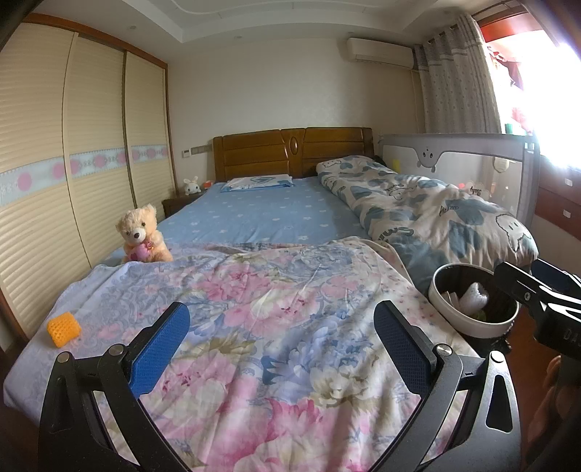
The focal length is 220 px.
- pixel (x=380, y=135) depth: 85.7 in.
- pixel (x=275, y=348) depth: 11.0 in.
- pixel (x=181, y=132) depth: 91.0 in.
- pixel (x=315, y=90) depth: 81.8 in.
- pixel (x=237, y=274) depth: 19.0 in.
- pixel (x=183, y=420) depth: 6.7 in.
